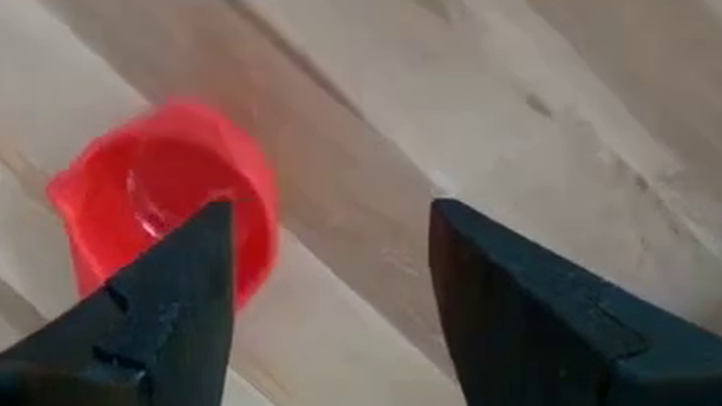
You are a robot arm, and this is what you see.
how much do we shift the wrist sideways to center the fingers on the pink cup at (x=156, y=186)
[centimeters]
Left by 4.7 cm
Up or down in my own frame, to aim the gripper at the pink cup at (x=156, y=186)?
Down
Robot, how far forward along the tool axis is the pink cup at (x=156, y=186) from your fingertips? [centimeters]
8.1 cm
